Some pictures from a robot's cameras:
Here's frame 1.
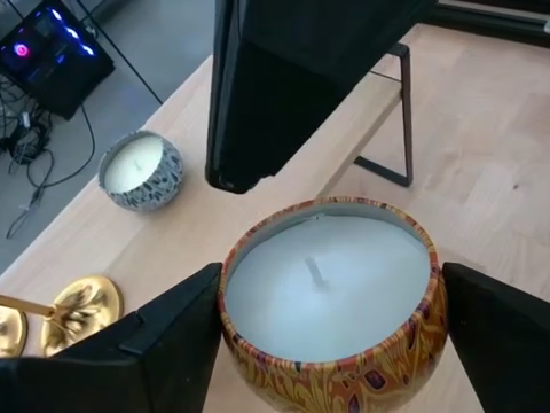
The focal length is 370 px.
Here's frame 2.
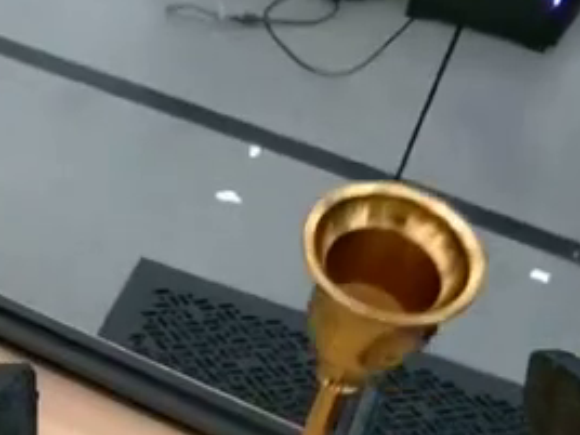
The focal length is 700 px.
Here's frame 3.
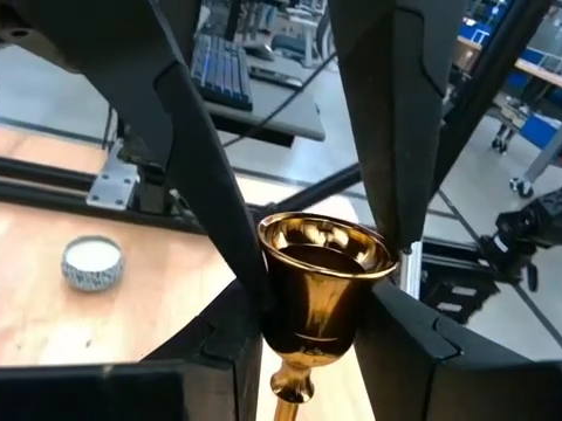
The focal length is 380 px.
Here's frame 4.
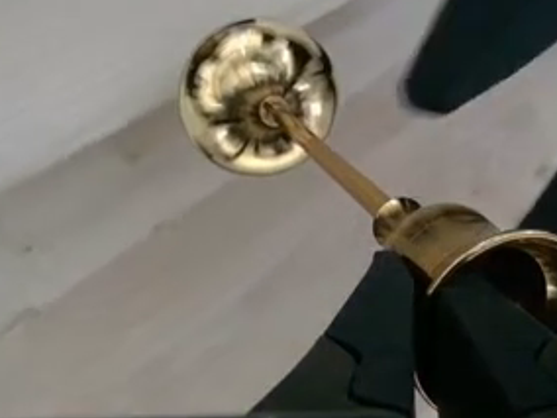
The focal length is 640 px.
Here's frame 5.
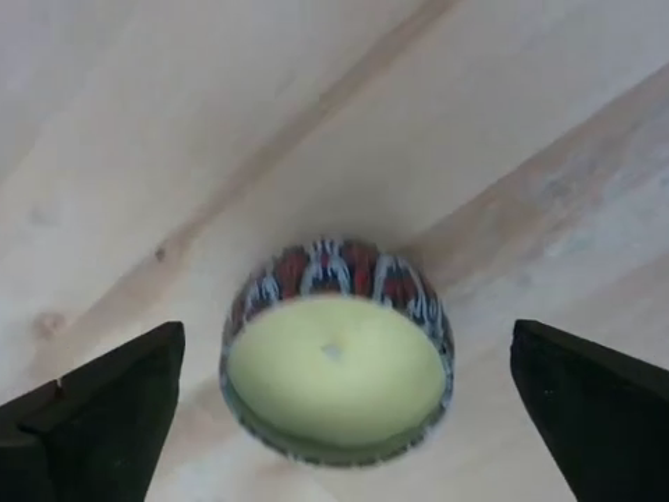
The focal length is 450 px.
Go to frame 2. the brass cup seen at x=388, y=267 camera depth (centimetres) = 14.0
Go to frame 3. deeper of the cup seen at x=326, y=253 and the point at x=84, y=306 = point at x=84, y=306
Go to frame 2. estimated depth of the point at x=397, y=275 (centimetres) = 14.0
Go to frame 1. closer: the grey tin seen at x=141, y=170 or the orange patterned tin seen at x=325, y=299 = orange patterned tin
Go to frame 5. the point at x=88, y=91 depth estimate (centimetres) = 12.2
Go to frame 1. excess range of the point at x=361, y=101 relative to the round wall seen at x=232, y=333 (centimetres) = 19.6
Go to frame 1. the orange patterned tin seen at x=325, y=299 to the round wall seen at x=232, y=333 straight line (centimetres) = 2.5
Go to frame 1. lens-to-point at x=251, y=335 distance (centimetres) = 9.2
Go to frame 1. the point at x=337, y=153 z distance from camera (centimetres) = 27.0
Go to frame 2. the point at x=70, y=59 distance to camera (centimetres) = 189.0
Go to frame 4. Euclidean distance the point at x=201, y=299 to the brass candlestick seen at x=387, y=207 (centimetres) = 34.9
